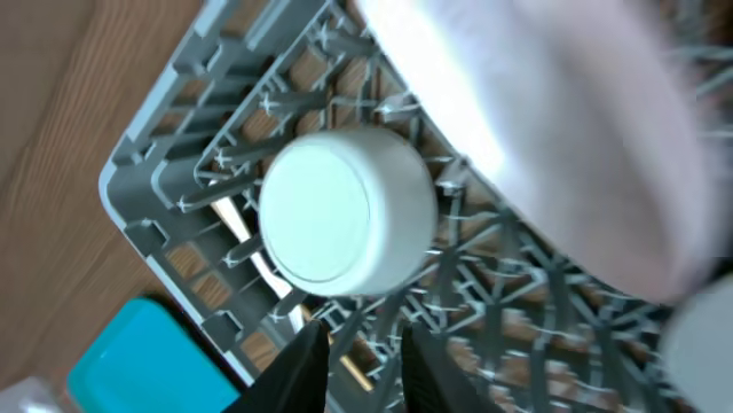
<question>Work out how far left or right the small white bowl at (349, 208) is from the claw. In centimetres, please.</question>
<answer>0.9 left</answer>
<question>how far ahead along the gripper direction is the small white bowl at (349, 208)
In centimetres, please.</question>
<answer>12.5</answer>
